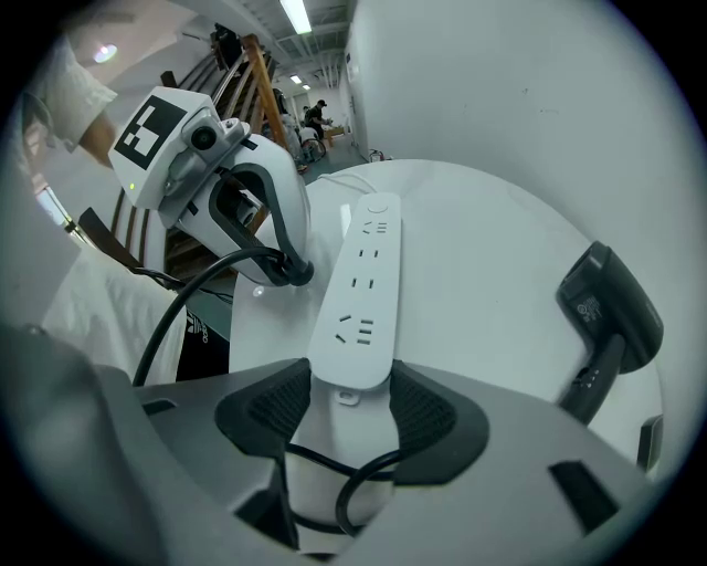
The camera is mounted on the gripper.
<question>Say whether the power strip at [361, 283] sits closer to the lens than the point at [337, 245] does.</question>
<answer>Yes</answer>
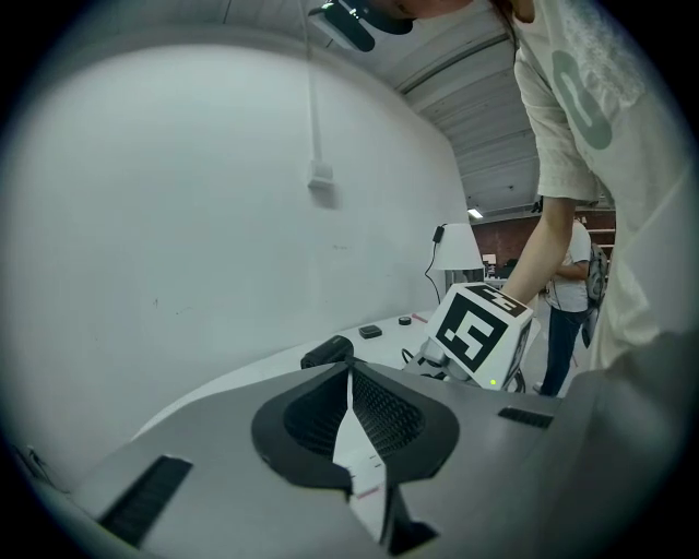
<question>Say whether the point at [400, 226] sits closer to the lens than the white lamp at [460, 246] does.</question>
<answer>No</answer>
